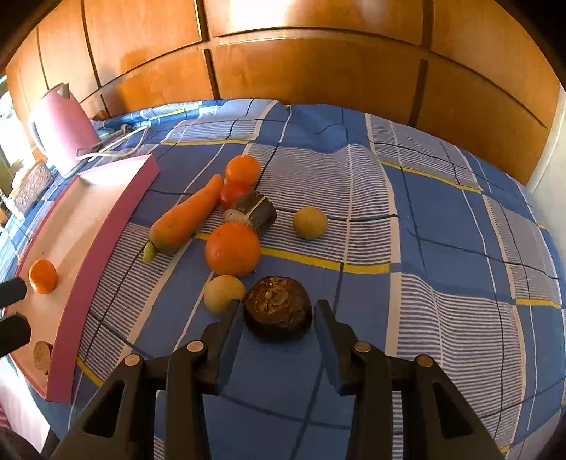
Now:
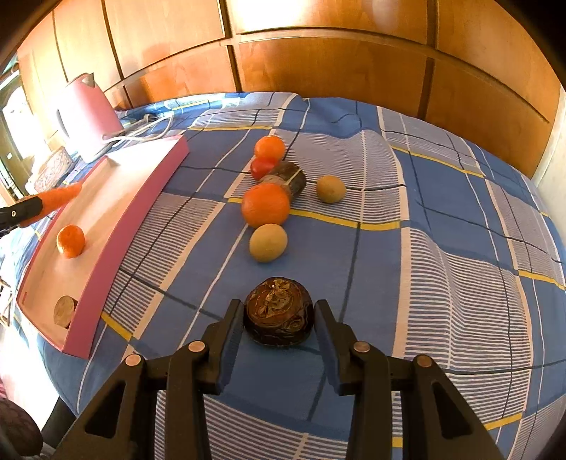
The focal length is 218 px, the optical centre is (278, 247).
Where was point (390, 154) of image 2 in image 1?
[379, 175]
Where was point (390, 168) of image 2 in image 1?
[379, 193]
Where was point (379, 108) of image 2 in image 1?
[367, 116]
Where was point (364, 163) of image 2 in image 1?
[350, 185]
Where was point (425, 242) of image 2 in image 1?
[418, 290]
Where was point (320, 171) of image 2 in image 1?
[299, 196]
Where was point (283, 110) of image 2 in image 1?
[261, 120]
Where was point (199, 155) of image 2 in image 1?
[169, 177]
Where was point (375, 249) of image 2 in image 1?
[359, 298]
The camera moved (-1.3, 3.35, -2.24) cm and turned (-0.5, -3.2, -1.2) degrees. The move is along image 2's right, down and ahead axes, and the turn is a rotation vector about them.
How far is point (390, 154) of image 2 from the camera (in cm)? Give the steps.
In image 1: (379, 175)
Lens distortion: too large to triangulate
Depth by eye ~ 20.6 cm
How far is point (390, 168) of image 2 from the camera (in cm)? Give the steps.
In image 1: (379, 193)
Lens distortion: too large to triangulate
Depth by eye ~ 19.4 cm
